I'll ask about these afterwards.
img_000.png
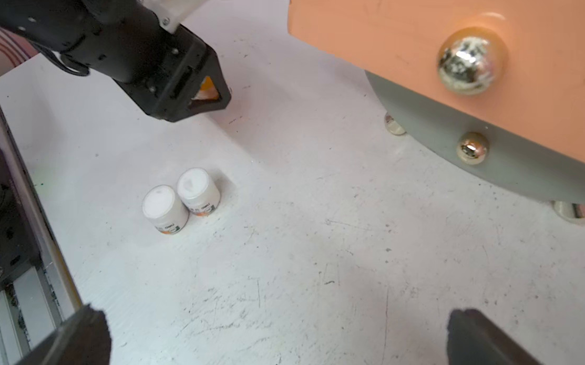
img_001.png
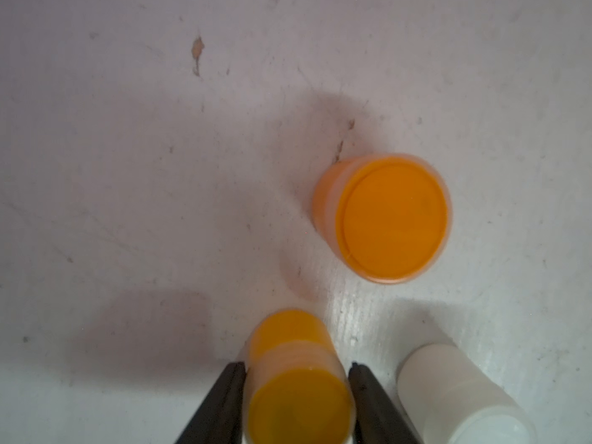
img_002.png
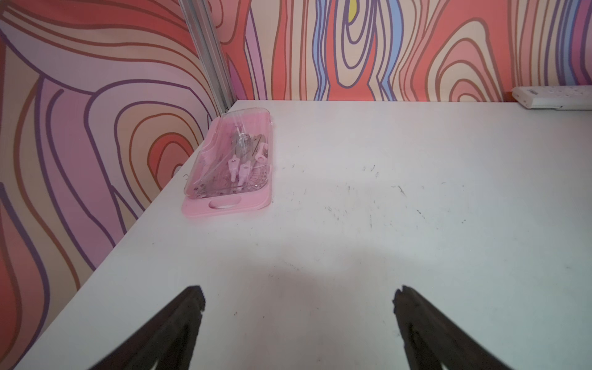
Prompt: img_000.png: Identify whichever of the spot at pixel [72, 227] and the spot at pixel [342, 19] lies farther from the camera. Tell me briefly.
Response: The spot at pixel [72, 227] is farther.

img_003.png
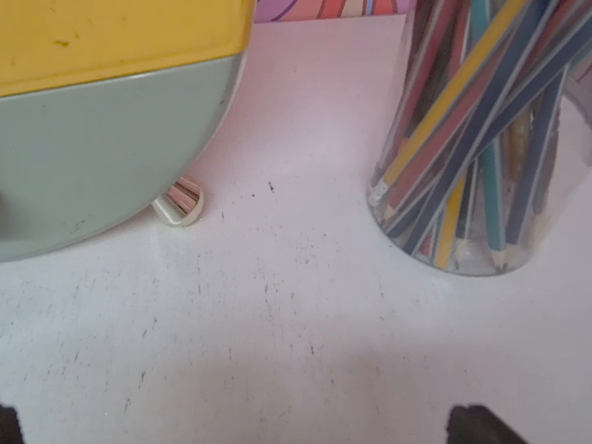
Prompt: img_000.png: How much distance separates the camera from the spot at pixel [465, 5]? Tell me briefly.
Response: About 12.2cm from the camera.

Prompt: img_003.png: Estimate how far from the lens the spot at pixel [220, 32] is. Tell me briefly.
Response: About 14.2cm.

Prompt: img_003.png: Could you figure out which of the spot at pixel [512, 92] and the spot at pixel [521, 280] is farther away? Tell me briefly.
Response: The spot at pixel [521, 280], by depth.

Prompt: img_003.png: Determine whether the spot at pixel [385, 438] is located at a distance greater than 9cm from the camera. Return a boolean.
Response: true

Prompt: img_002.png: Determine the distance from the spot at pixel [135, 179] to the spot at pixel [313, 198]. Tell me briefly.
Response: Close to 24.5cm.

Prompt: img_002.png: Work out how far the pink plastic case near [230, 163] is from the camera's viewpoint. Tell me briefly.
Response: Somewhere near 27.7cm.

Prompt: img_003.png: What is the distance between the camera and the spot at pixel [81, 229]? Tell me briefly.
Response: It's about 18.5cm away.

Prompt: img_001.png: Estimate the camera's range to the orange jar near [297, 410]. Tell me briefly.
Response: Maybe 7.9cm.

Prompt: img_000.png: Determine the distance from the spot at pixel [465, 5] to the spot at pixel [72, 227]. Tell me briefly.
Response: Just about 39.5cm.

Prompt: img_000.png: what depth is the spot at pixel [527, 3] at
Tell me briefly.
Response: About 10.9cm.

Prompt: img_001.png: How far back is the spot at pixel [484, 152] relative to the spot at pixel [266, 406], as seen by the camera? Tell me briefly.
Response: 3.0cm more distance.

